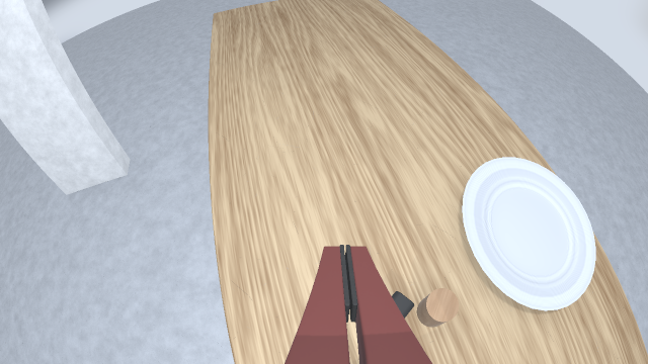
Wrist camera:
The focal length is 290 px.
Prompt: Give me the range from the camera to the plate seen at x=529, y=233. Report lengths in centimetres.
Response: 32.4 cm.

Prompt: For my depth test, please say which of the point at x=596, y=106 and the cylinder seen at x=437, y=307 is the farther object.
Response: The point at x=596, y=106.

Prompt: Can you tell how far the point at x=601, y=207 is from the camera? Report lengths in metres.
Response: 1.057 m.

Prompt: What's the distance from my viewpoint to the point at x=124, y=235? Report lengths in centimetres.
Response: 104.3 cm.

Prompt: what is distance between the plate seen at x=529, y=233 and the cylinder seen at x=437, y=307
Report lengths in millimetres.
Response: 191 mm.

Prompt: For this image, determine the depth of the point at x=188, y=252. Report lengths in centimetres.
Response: 100.7 cm.

